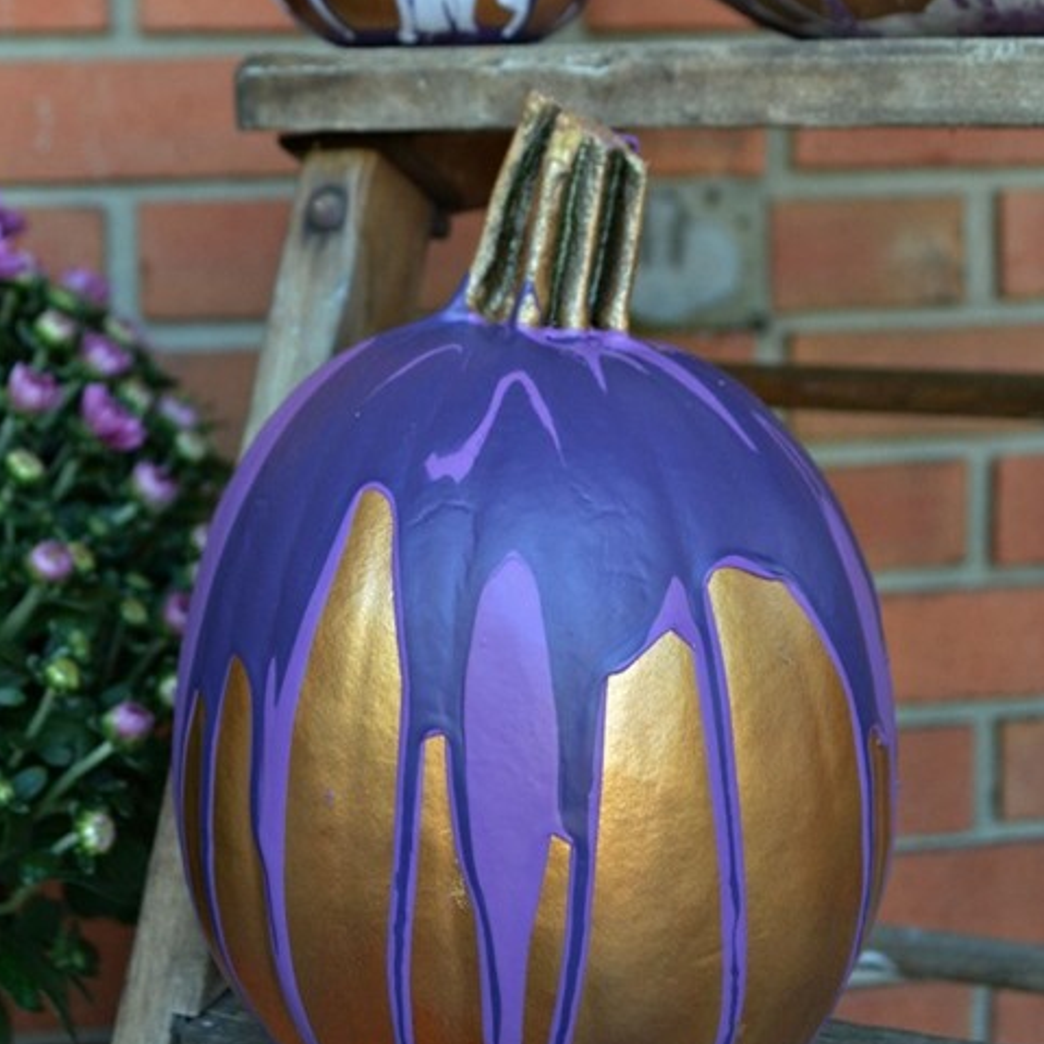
**Question:** Not the length, the width: how wide is the gold painted stem at column 561, row 225?
(A) 4.5cm
(B) 0.5cm
(C) 2.2cm
(D) 1.1cm
**Answer:** (A) 4.5cm

**Question:** Depth estimate for the medium purple pumpkin at column 535, row 705, please.
(A) 16.8cm
(B) 28.5cm
(C) 48.3cm
(D) 82.1cm
**Answer:** (D) 82.1cm

**Question:** Tell me how far into the scene the gold painted stem at column 561, row 225 sits, measured from the camera.
(A) 88.8cm
(B) 45.4cm
**Answer:** (A) 88.8cm

